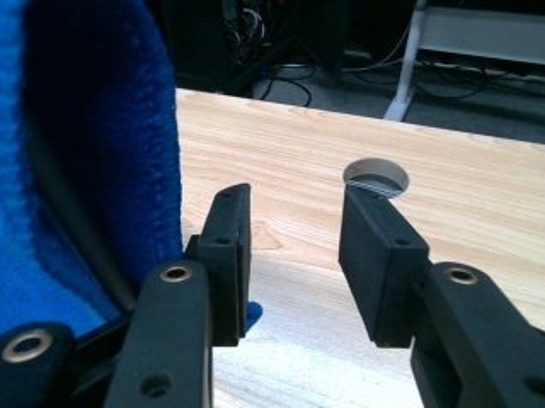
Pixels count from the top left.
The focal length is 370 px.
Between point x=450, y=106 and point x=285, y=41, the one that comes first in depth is point x=450, y=106.
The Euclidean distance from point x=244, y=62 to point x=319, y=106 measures 1.3 feet.
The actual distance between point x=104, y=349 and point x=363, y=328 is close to 0.5 feet.
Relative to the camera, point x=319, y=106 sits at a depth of 5.2 feet.
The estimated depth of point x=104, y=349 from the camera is 0.2 feet.
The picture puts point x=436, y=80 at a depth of 5.5 feet.
